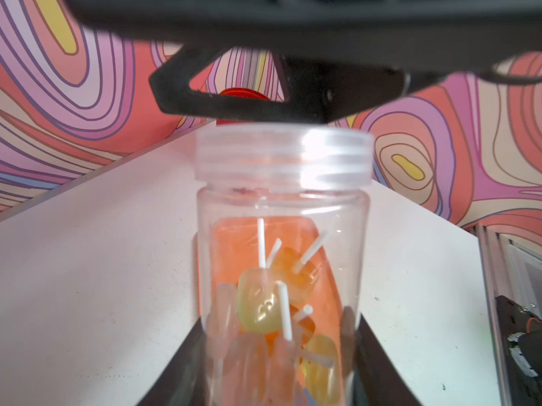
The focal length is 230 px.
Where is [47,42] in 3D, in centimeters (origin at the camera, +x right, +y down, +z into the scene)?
(-31.1, -20.9, 30.3)

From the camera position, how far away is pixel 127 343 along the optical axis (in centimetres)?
26.2

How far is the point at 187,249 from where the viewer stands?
0.356m

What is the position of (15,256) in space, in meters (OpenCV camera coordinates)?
(-0.340, 0.067, 0.291)

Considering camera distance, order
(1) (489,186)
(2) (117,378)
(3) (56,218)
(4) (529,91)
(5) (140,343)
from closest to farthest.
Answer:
(2) (117,378), (5) (140,343), (3) (56,218), (4) (529,91), (1) (489,186)

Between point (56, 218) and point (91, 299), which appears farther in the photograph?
point (56, 218)

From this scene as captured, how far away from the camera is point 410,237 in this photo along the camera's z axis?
19.63 inches

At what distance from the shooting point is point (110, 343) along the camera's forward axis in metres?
0.257

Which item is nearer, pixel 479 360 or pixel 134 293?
pixel 134 293

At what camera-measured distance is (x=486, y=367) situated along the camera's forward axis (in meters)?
0.351

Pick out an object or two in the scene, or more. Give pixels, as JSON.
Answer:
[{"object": "jar", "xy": [284, 196]}, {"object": "candies", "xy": [261, 305]}]

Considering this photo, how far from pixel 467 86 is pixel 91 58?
27.77 inches

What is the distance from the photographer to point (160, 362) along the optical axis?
0.846 ft

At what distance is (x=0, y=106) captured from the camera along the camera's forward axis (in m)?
0.291

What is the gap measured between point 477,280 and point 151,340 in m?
0.582

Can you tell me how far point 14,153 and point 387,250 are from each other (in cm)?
64.3

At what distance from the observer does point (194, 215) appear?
0.401 m

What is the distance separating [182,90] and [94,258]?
32.4cm
